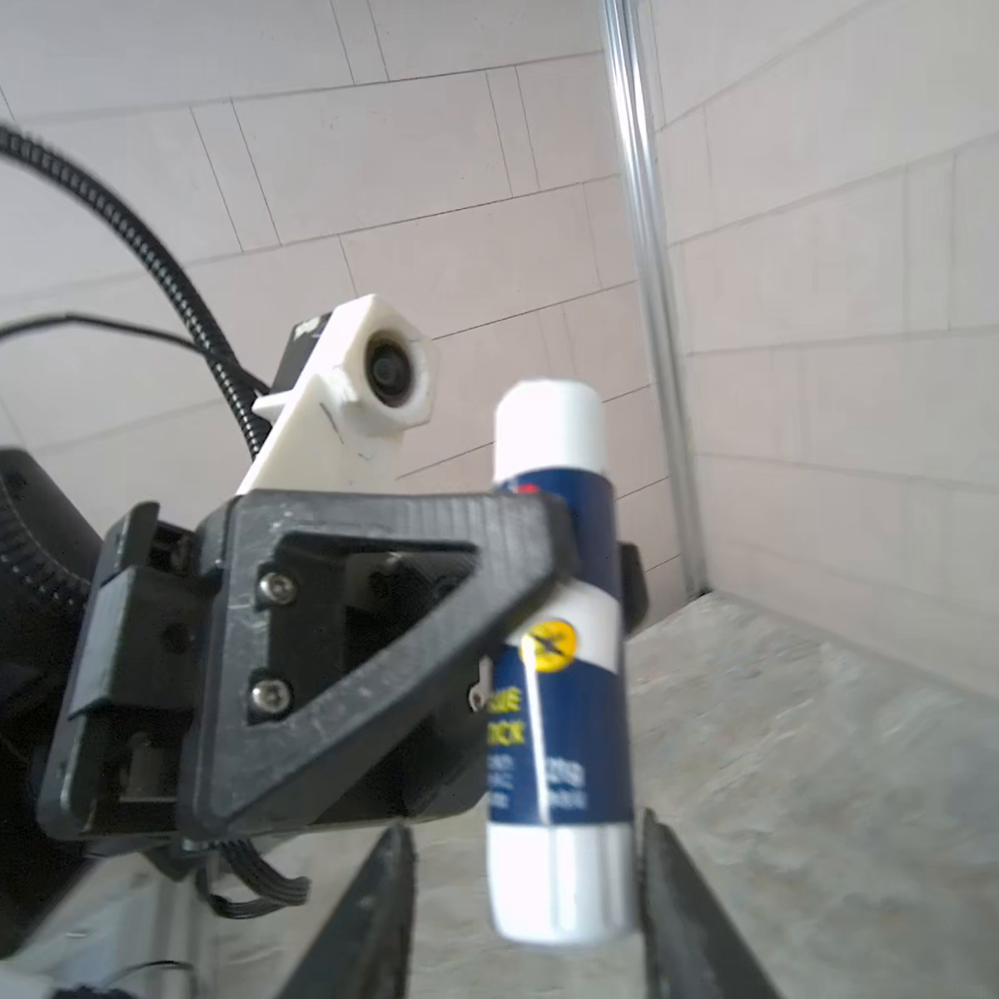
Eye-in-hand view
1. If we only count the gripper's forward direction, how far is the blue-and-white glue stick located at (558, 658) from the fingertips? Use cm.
about 1.3 centimeters
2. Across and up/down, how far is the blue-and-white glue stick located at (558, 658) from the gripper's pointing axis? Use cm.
0.7 centimeters right and 2.9 centimeters up
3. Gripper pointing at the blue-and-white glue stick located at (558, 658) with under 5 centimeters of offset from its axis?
yep
